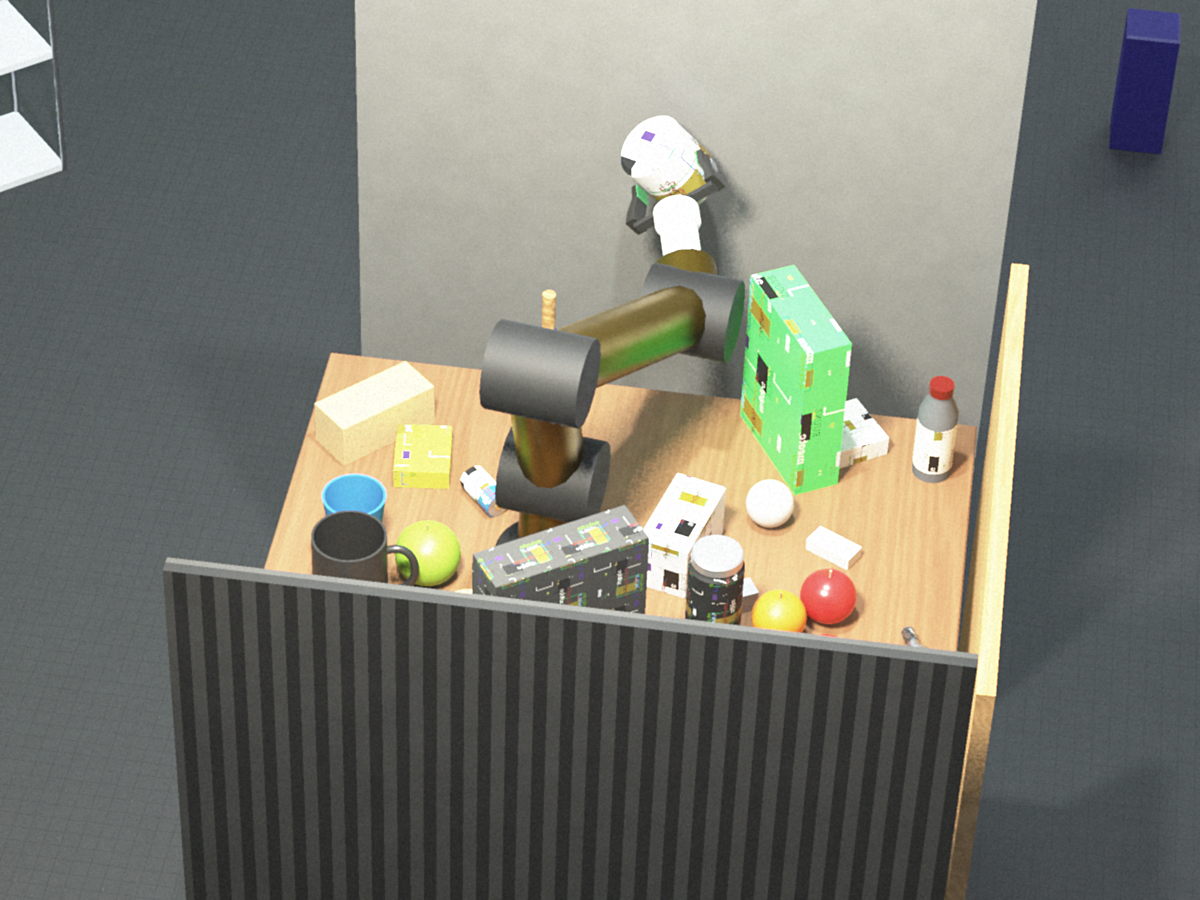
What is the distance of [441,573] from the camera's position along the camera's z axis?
4089 mm

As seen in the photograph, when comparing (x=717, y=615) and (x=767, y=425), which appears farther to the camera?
(x=767, y=425)

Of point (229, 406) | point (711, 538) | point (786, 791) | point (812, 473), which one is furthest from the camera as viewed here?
point (229, 406)

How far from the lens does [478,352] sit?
4.728 meters

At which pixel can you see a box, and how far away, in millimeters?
(795,379), 4171 millimeters

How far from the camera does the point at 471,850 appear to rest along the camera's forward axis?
382.4 centimetres

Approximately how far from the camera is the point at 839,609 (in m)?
4.063

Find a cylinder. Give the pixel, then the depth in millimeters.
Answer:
(548, 309), 4273 millimeters

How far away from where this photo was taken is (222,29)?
6.437 meters

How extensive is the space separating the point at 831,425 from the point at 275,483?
152.3 centimetres

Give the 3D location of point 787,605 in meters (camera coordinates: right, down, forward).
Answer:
(0.215, 0.179, 4.038)

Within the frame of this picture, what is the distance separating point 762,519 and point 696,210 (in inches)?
15.78

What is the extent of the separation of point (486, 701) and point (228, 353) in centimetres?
217.5

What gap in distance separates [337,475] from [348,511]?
0.211 meters

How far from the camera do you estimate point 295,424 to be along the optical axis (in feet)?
18.436

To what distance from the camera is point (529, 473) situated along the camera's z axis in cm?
398.9

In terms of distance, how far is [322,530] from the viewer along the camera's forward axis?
159.77 inches

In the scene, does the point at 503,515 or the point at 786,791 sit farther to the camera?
the point at 503,515

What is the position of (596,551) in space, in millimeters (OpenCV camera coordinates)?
(-4, 108, 3739)
